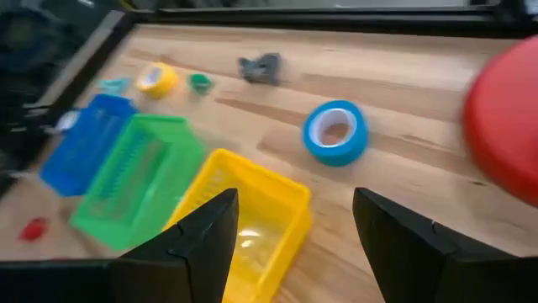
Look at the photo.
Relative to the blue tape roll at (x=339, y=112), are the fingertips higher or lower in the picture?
lower

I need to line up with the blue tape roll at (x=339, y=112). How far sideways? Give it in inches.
2.1 inches to the right

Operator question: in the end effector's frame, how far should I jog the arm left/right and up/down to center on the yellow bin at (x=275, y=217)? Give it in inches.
0.3 inches to the left and 3.9 inches down

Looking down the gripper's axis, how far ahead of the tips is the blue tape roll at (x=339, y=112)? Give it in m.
0.169 meters

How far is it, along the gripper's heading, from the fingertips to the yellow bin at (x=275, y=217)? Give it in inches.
5.3 inches

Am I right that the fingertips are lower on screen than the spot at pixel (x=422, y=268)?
no

